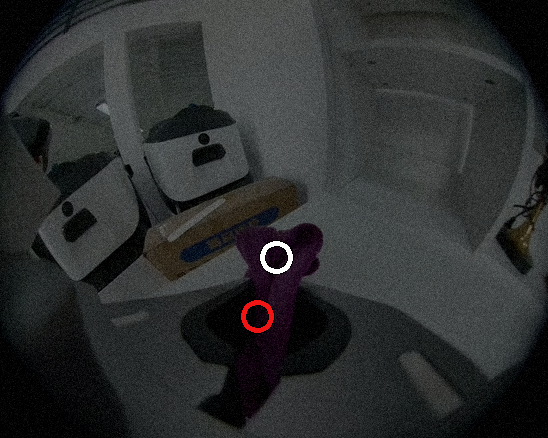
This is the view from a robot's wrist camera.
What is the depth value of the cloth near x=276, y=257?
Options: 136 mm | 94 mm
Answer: 94 mm
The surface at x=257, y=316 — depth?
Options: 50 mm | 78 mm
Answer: 78 mm
